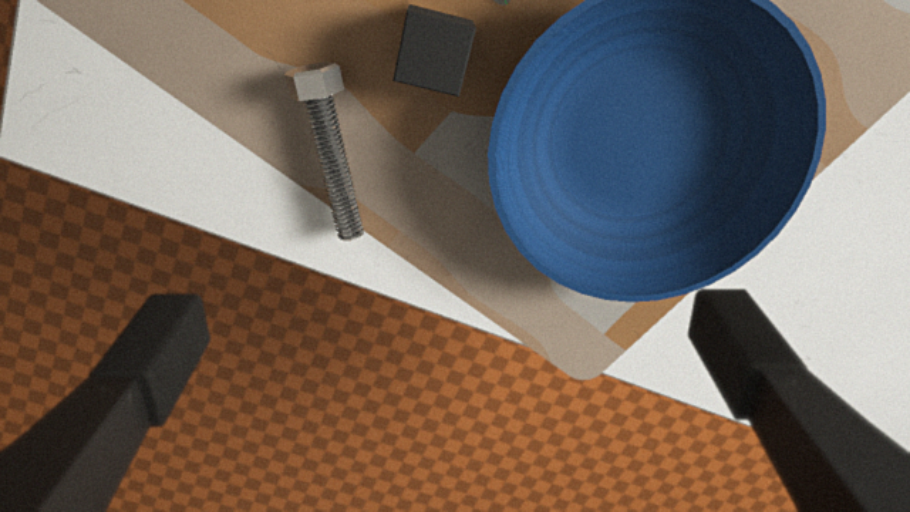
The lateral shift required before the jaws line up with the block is 0.2 in left.
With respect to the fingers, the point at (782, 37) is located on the right.
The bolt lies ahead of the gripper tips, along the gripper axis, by 6.8 in.
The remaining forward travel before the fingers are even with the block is 6.5 in.
